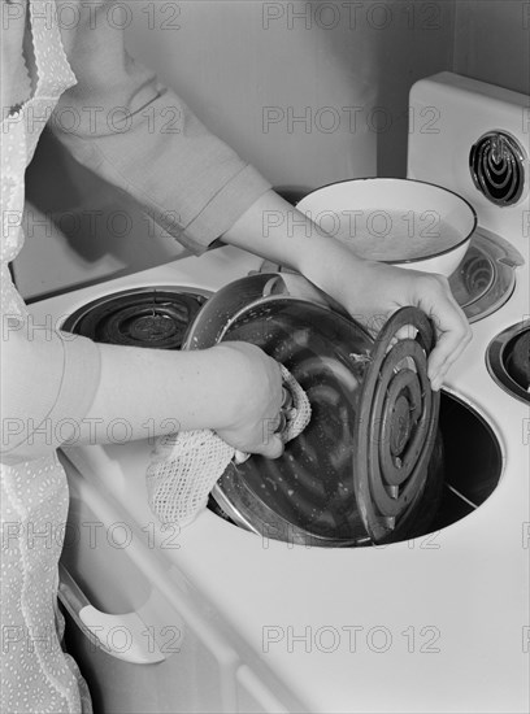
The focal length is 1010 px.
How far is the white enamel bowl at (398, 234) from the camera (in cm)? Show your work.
Edges: (295, 205), (469, 246)
Actual span ≈ 17.6 cm
Span in pixels = √((469 - 295)² + (246 - 205)²) = 179 px
Depth = focal length × actual span / span in pixels = 1010 × 17.6 / 179 = 99.3 cm
